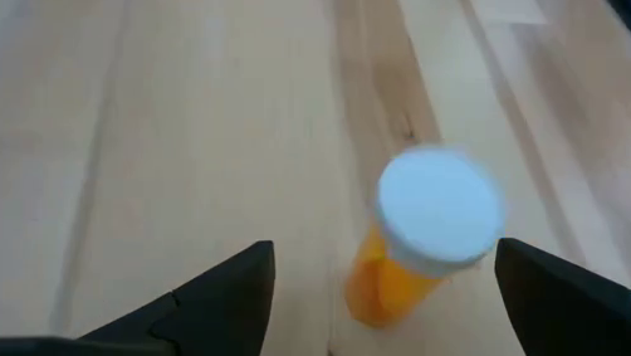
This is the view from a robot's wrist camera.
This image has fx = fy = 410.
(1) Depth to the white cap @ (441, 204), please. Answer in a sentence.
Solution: Looking through the camera, the white cap @ (441, 204) is about 7.9 centimeters away.
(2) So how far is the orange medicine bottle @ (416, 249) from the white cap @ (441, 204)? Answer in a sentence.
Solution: Taking depth into account, the orange medicine bottle @ (416, 249) and the white cap @ (441, 204) are 1.1 centimeters apart.
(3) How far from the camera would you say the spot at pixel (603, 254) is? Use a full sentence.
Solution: The camera's distance to the spot at pixel (603, 254) comes out to 14.6 centimeters.
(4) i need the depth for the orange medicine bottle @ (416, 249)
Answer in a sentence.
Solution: The estimated depth of the orange medicine bottle @ (416, 249) from the camera is 7.6 centimeters.
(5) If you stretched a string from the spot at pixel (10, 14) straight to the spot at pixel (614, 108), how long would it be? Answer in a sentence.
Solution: The estimated distance from the spot at pixel (614, 108) to the spot at pixel (10, 14) is 28.1 centimeters.
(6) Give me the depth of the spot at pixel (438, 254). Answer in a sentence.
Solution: The range from the camera to the spot at pixel (438, 254) is 7.4 centimeters.
